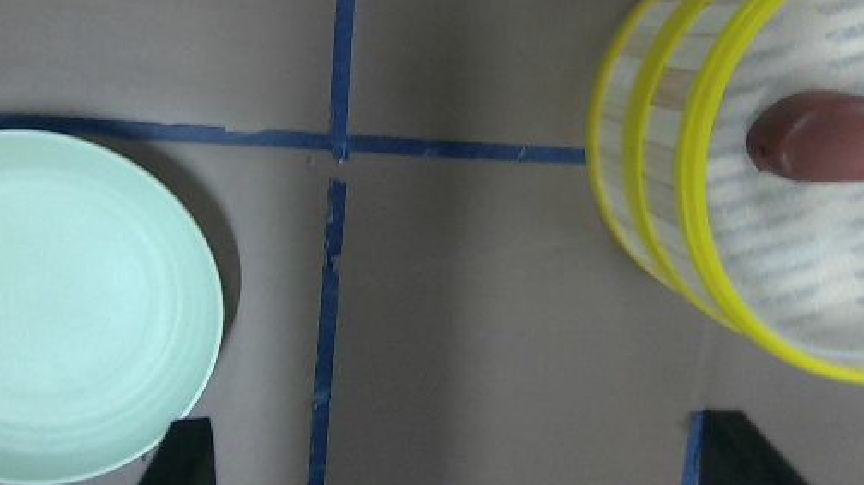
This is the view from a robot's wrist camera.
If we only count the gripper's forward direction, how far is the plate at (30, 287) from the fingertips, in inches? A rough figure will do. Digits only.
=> 11
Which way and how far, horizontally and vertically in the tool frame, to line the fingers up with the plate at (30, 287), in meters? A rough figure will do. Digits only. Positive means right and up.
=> (-0.21, -0.05)
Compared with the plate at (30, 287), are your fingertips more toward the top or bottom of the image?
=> bottom
